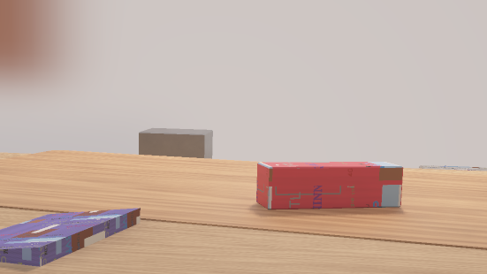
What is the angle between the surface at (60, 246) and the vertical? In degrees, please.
Approx. 0°
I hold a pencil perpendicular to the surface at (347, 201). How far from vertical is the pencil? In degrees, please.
Approx. 90°
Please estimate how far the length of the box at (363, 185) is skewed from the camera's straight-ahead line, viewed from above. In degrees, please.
Approx. 75°
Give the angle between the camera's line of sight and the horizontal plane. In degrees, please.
Approx. 5°
